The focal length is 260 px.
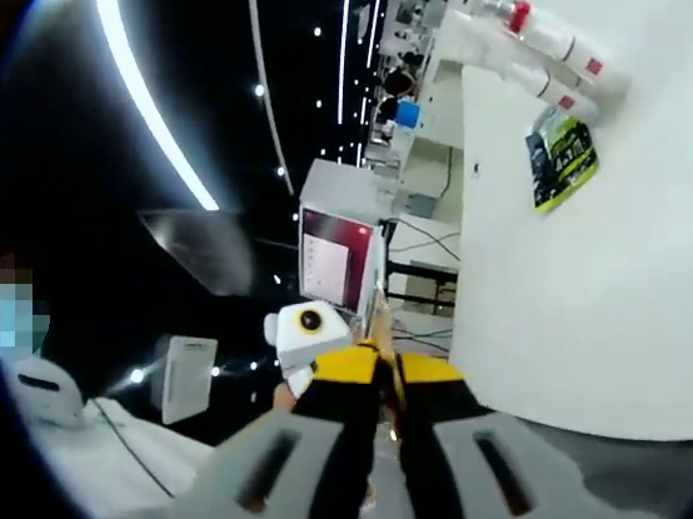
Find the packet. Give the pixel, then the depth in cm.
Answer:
[562,155], 21.0 cm

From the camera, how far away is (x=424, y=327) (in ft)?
5.91

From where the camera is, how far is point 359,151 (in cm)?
525.3

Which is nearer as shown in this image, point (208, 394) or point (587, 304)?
point (587, 304)

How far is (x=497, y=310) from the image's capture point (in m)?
0.34

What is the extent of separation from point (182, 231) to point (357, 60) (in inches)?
227.45

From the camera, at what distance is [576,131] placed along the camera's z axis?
0.18 meters

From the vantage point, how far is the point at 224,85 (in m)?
2.27

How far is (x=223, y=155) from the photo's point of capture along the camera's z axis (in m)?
2.83

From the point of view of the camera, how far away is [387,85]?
13.571ft

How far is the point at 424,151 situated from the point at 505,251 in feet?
12.40

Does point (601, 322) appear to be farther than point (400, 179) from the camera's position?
No

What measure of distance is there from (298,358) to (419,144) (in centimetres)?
400.5

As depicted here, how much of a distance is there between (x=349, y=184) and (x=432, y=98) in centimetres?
275.8

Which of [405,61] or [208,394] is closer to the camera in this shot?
[208,394]

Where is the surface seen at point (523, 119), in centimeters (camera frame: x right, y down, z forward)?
(28.9, -23.2, 31.7)

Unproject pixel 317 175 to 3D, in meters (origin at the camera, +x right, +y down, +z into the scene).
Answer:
(-0.621, -1.673, 5.090)

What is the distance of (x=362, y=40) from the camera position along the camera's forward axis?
427.4 cm
